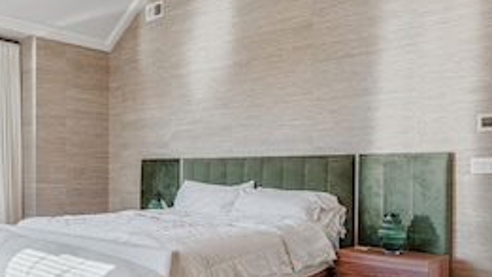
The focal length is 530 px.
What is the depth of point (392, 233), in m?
4.03
